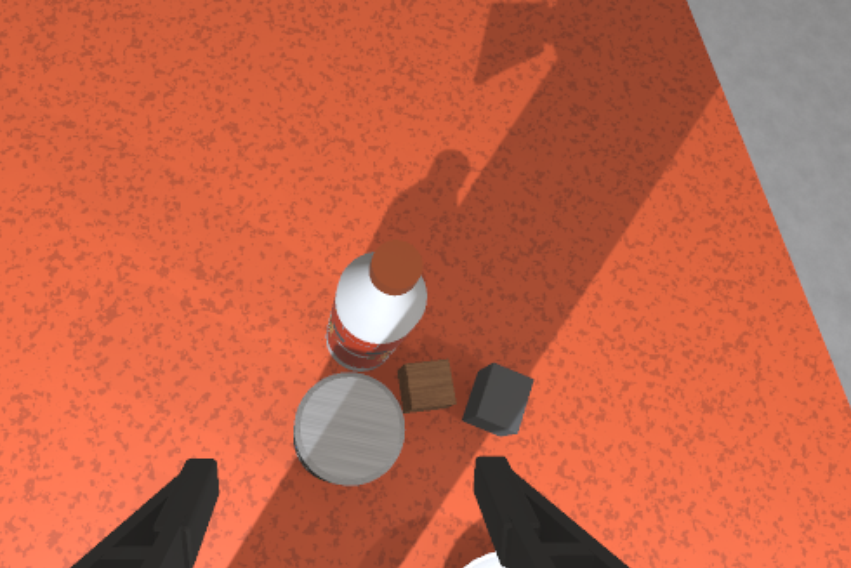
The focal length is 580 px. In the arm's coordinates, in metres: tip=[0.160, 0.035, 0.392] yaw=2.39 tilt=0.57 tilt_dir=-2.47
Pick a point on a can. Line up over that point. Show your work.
Can: pixel (348, 429)
Spot straight below the gripper: (303, 474)
Gap right in the picture ≈ 0.027 m
Gap up in the picture ≈ 0.028 m
Picture right, in the arm's axes = (cos(yaw), sin(yaw)) = (cos(2.39), sin(2.39)) = (-0.731, 0.683)
Picture up, in the arm's axes = (-sin(yaw), cos(yaw)) = (-0.683, -0.731)
Move = gap right × picture right + gap up × picture up = 0.027 × (-0.731, 0.683) + 0.028 × (-0.683, -0.731) = (-0.039, -0.002) m
New position = tip + move = (0.160, 0.035) + (-0.039, -0.002) = (0.121, 0.033) m
Distance to move = √((-0.039)² + (-0.002)²) = 0.039 m
Lined up before the move (within 0.02 m)? 0.039 ≥ 0.02, so no
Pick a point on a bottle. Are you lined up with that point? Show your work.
Bottle: pixel (376, 306)
Spot straight below the gripper: (303, 474)
Gap right in the picture ≈ 0.041 m
Gap up in the picture ≈ 0.100 m
Picture right, in the arm's axes = (cos(yaw), sin(yaw)) = (cos(2.39), sin(2.39)) = (-0.731, 0.683)
Picture up, in the arm's axes = (-sin(yaw), cos(yaw)) = (-0.683, -0.731)
Move = gap right × picture right + gap up × picture up = 0.041 × (-0.731, 0.683) + 0.100 × (-0.683, -0.731) = (-0.098, -0.045) m
New position = tip + move = (0.160, 0.035) + (-0.098, -0.045) = (0.062, -0.010) m
Distance to move = √((-0.098)² + (-0.045)²) = 0.108 m
Lined up (within 0.02 m)? 0.108 ≥ 0.02, so no
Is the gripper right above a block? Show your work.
Block: pixel (426, 386)
Spot straight below the gripper: (303, 474)
Gap right in the picture ≈ 0.098 m
Gap up in the picture ≈ 0.068 m
Picture right, in the arm's axes = (cos(yaw), sin(yaw)) = (cos(2.39), sin(2.39)) = (-0.731, 0.683)
Picture up, in the arm's axes = (-sin(yaw), cos(yaw)) = (-0.683, -0.731)
Move = gap right × picture right + gap up × picture up = 0.098 × (-0.731, 0.683) + 0.068 × (-0.683, -0.731) = (-0.118, 0.017) m
New position = tip + move = (0.160, 0.035) + (-0.118, 0.017) = (0.042, 0.052) m
Distance to move = √((-0.118)² + 0.017²) = 0.119 m
Lined up (within 0.02 m)? 0.119 ≥ 0.02, so no
